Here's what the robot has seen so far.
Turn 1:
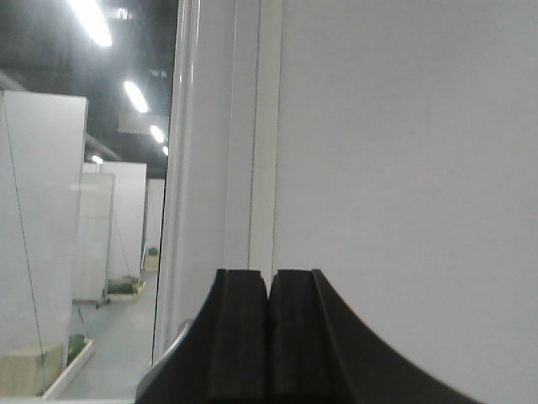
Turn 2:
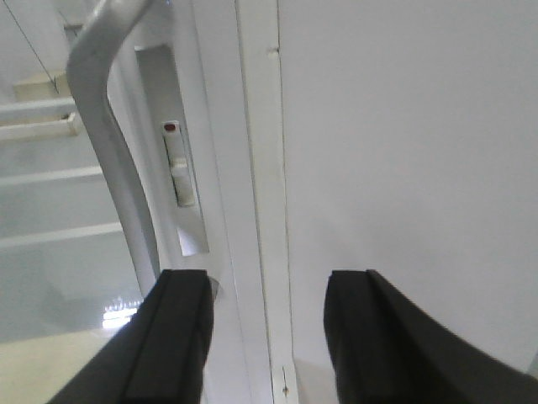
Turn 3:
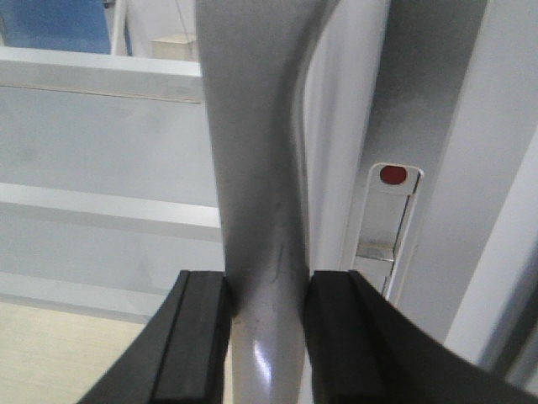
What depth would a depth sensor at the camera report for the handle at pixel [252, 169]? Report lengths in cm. About 8.4 centimeters
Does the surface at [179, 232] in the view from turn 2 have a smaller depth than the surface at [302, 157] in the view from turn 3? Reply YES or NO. NO
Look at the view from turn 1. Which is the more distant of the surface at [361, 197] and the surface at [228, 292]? The surface at [361, 197]
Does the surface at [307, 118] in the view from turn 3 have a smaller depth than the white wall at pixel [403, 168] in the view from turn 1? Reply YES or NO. YES
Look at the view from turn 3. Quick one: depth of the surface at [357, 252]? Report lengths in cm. About 24.3 centimeters
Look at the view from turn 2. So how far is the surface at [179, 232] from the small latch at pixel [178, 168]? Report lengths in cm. About 6.9 centimeters
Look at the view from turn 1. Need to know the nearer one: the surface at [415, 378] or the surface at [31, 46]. The surface at [415, 378]
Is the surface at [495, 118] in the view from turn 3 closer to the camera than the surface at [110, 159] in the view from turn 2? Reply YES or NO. YES
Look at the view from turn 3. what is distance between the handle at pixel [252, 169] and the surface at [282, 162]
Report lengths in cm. About 0.6 centimeters
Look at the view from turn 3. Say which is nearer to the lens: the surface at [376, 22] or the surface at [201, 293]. The surface at [201, 293]
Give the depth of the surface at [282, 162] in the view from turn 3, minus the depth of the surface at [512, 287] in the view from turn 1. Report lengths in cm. -47.4 centimeters
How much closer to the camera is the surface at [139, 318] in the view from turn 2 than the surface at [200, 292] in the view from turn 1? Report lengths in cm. 40.5 centimeters
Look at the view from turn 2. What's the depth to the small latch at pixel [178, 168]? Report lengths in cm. About 34.7 centimeters
